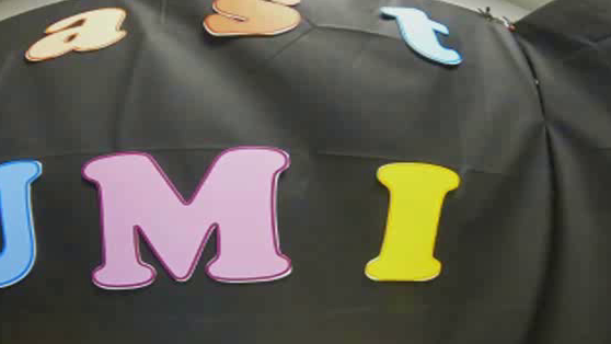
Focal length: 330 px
what is distance of the spot at (54, 203) to the camera
[centimetres] No need to be exact.
=> 46
Out of the spot at (274, 93) and the spot at (492, 187), which one is the farther away?
=> spot at (492, 187)
Is the spot at (69, 251) less than 80 cm from the camera?
=> Yes
From the spot at (274, 93), how far is the spot at (69, 251)? [centimetres] No need to be exact.
=> 48
How distant is the spot at (153, 104) from the spot at (312, 199)? [centimetres] No need to be exact.
=> 34
Does the gap between the lens and the spot at (206, 317) exceed 30 cm?
=> Yes
Can you tell if the spot at (153, 104) is more than 20 cm away from the camera?
=> Yes
